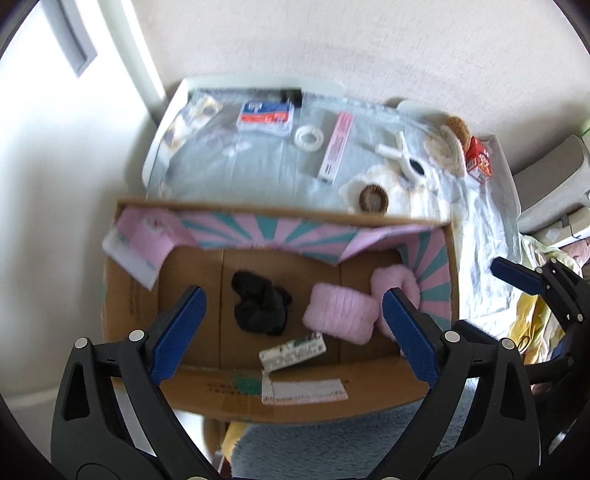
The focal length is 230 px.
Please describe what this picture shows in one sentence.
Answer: An open cardboard box holding pink and black items stands in front of a tray of assorted small objects, with black robotic arms bearing blue pads reaching in from the lower edge and right side.
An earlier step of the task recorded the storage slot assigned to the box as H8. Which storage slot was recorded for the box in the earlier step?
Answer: The storage slot recorded for the box was H8.
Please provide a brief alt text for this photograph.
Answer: Robotic grippers with blue pads are positioned around an open cardboard box containing pink and black items.
What's the distance to the white clip at pixel (404, 157) from the camera position (inches)? Just the number.
Answer: 11.9
What distance is there between point (395, 226) and the red carton at pixel (478, 163) (inches)? Just the number.
Answer: 12.0
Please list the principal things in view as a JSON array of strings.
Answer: ["open cardboard box", "pink and teal striped lining", "black cloth-like item", "pink soft items", "small whitish box", "tray with a silvery covering", "white ring", "brown ring-shaped item", "pink and white narrow box", "small red carton", "white clip-like object", "blue-grey fabric", "black grippers with blue pads"]
